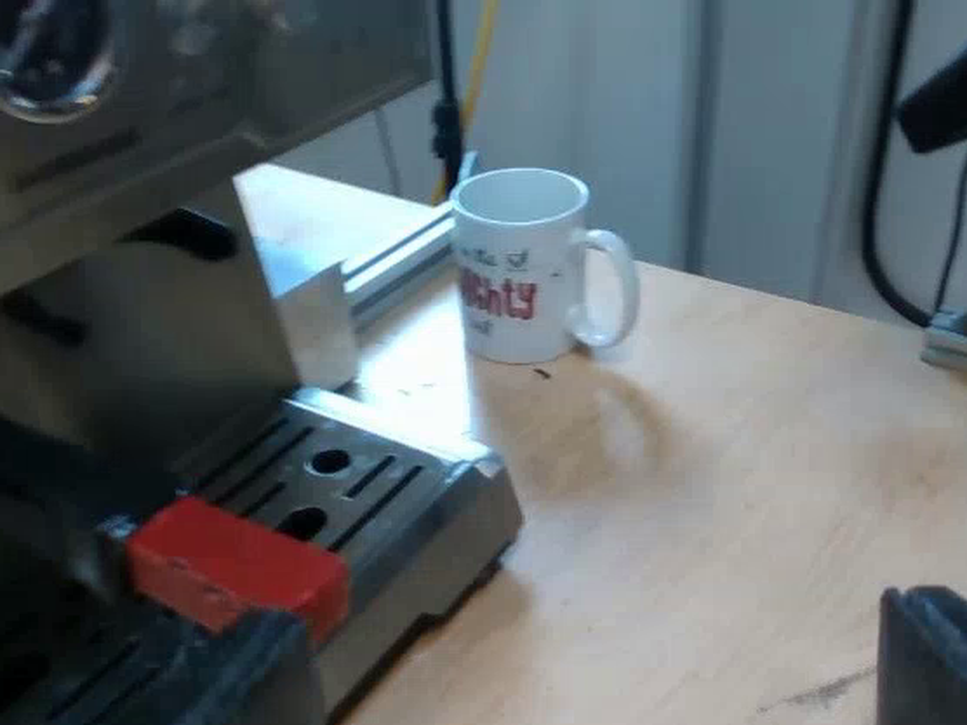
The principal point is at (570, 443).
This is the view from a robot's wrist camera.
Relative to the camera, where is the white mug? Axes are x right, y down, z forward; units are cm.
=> [-2.6, -11.7, 60.1]
